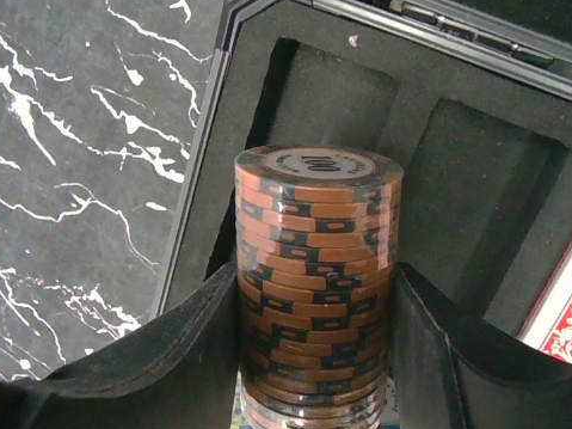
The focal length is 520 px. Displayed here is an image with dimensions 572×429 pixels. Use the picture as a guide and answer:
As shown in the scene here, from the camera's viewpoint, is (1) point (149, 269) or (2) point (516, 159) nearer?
(2) point (516, 159)

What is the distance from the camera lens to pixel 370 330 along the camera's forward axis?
0.397 ft

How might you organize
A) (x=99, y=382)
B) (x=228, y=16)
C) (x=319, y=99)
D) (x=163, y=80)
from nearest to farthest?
(x=99, y=382) < (x=228, y=16) < (x=319, y=99) < (x=163, y=80)

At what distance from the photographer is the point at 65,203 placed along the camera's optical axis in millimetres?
265

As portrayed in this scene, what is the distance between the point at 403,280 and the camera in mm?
125

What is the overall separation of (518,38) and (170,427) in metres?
0.121

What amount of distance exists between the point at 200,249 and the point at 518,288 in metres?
0.107

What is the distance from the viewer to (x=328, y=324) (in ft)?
0.380

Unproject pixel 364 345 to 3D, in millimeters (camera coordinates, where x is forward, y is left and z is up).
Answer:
(121, -19, -31)

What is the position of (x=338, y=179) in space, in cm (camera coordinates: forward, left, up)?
(11.4, -1.2, 0.8)

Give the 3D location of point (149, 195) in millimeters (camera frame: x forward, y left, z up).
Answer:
(248, 63, 9)

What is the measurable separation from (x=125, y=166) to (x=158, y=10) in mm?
72

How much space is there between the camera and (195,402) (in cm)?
9.2

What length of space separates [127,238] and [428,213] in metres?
0.152

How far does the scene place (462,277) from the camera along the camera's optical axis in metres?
0.179

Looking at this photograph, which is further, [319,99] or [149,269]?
[149,269]

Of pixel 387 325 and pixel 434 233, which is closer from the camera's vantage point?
pixel 387 325

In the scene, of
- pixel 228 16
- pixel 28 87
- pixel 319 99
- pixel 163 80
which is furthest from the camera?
pixel 28 87

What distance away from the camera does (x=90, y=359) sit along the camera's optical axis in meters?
0.086

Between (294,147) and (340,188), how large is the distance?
3.6 cm

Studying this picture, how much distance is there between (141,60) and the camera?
0.745 ft

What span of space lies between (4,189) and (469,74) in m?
0.238

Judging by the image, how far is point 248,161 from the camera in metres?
0.123
